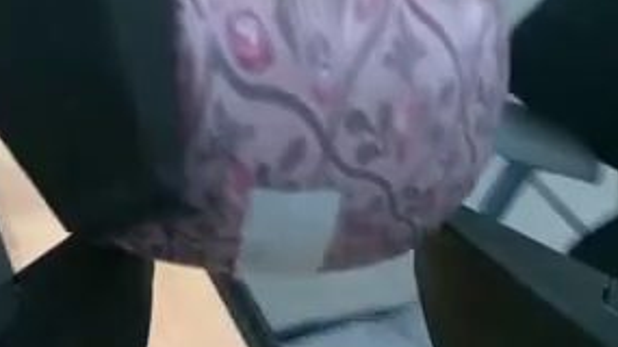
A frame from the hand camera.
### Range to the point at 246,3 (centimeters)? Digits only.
6.8

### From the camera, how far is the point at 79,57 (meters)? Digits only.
0.067

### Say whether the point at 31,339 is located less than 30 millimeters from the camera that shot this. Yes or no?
No

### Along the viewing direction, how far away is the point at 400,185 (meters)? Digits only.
0.079

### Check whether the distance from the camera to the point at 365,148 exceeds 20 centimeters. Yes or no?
No

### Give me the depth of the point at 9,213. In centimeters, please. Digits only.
38.9

